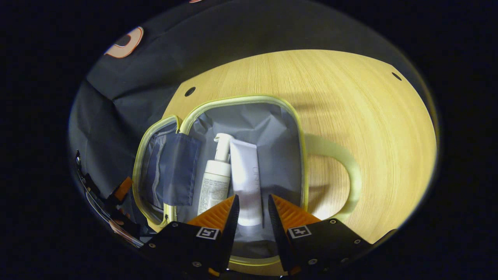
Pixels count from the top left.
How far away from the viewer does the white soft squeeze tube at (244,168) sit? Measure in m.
about 0.179 meters
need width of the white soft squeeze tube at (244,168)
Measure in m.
about 0.040 meters
